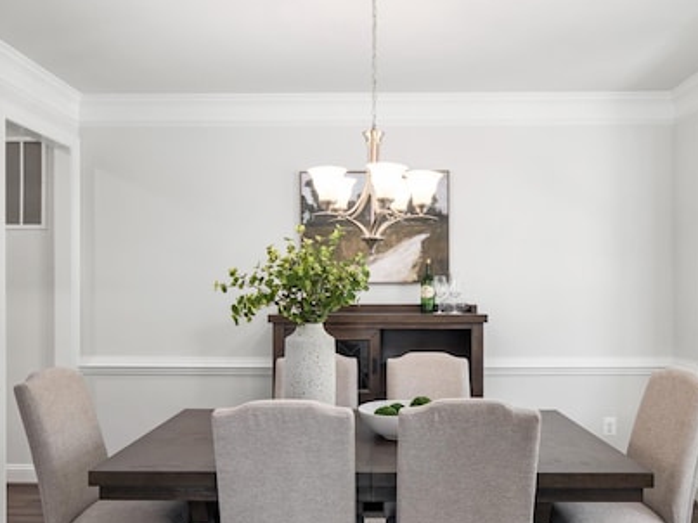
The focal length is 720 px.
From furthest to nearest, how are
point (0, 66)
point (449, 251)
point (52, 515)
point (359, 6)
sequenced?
point (449, 251), point (0, 66), point (359, 6), point (52, 515)

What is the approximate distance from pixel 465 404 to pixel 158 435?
4.36 ft

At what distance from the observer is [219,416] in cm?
205

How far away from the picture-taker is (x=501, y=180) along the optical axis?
183 inches

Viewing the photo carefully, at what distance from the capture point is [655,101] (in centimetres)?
463

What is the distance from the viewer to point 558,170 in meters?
4.65

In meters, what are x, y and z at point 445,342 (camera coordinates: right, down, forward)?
(0.61, 0.51, 4.49)

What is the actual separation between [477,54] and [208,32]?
54.9 inches

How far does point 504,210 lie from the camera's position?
4.65 m

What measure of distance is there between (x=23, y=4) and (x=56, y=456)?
2.02 meters

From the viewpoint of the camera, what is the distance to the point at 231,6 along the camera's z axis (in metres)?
3.28

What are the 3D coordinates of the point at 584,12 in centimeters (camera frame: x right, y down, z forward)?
(107, -113, 332)

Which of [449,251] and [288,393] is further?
[449,251]

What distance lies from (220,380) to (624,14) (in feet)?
10.2

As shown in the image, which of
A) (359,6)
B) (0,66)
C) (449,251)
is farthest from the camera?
(449,251)

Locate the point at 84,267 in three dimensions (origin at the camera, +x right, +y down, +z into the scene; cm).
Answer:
(-171, 4, 474)

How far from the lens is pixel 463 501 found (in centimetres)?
207

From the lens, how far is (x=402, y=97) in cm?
467

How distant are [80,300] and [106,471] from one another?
2.73 m

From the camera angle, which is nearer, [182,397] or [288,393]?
[288,393]

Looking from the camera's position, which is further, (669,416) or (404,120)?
(404,120)

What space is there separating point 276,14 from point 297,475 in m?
2.19

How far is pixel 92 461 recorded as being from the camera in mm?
2795
